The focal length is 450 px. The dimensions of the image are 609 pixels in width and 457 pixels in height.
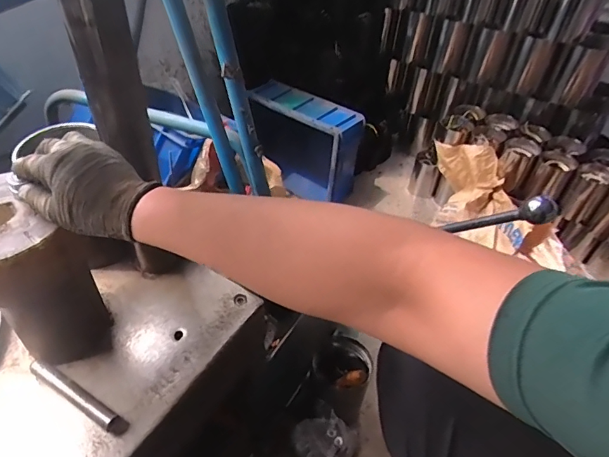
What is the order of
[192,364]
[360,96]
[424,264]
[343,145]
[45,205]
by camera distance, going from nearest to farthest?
[424,264] < [45,205] < [192,364] < [343,145] < [360,96]

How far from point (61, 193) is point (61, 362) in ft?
0.864

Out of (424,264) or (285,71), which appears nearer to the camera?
(424,264)

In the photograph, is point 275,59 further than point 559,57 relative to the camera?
Yes

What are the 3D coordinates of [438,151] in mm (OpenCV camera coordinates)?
(402, -234, 1440)

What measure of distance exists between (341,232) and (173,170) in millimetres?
658

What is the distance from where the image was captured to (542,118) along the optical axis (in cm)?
148.8

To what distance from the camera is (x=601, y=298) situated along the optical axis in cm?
26.9

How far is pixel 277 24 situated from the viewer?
151.1 cm

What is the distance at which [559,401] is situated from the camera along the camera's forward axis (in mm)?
259

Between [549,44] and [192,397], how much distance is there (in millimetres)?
1331

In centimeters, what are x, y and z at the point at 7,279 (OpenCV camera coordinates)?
(-29.2, 5.0, 40.7)

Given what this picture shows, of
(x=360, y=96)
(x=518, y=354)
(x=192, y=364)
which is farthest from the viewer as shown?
(x=360, y=96)

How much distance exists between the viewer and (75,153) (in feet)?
1.375

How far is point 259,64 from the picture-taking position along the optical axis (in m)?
1.554

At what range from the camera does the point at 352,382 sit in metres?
0.863

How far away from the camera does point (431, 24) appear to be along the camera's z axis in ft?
4.941

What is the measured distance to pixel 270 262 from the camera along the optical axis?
1.208ft

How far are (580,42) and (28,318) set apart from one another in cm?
145.9

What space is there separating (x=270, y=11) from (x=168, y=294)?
1.191 m

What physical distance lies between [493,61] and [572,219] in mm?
530

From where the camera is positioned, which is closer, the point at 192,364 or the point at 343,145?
the point at 192,364

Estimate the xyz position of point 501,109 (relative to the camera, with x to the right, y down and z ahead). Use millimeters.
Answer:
(613, -373, 1521)
